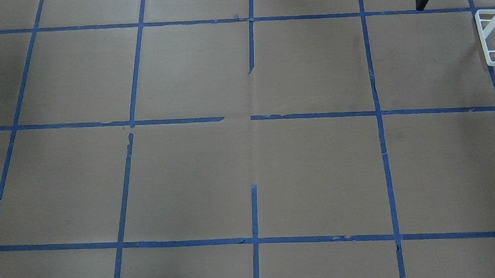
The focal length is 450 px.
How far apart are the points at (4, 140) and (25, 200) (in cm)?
14.7
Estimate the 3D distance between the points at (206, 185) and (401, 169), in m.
0.364
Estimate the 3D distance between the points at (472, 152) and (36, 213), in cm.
81.9
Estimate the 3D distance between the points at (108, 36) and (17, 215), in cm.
41.6
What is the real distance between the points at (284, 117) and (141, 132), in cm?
28.4
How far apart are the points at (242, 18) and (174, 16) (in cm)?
15.3
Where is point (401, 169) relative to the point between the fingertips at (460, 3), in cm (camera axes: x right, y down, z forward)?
4.5, 22.1, 31.7
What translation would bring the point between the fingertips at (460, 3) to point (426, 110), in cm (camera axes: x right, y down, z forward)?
10.8, 11.2, 35.7
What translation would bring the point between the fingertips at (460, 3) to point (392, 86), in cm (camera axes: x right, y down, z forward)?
5.2, 6.2, 38.8
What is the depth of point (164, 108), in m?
0.903
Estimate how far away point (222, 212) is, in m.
0.808
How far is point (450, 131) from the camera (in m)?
0.850
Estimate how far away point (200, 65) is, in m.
0.942
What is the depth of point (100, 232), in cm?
80.5
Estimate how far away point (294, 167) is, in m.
0.837
